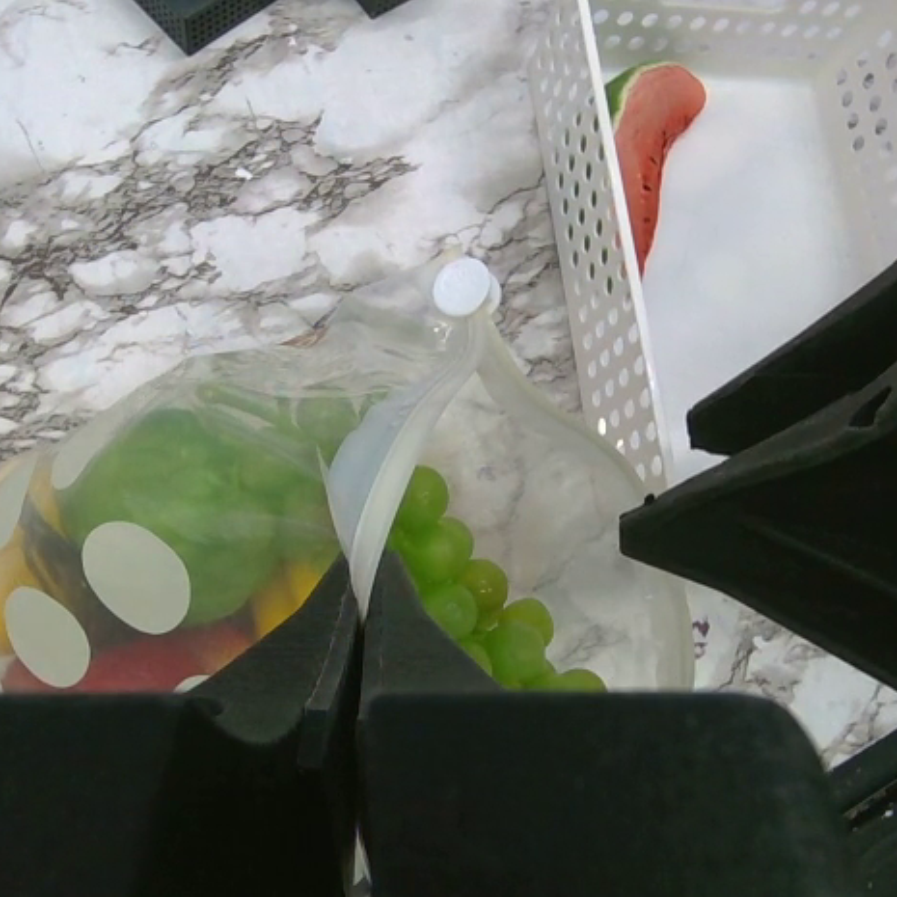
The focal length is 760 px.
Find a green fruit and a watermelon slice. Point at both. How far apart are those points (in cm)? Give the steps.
Green fruit: pixel (483, 575), depth ≈ 23.8 cm
Watermelon slice: pixel (658, 99), depth ≈ 40.9 cm
Gap across the image ≈ 26.2 cm
Depth gap = 40.9 - 23.8 = 17.1 cm
Total distance = √(gap across the image² + depth gap²) = √(26.2² + 17.1²) = 31.3 cm
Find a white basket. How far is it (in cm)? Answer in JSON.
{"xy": [834, 141], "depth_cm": 45.8}
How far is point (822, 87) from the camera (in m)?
0.464
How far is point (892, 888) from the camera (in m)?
0.376
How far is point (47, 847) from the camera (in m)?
0.029
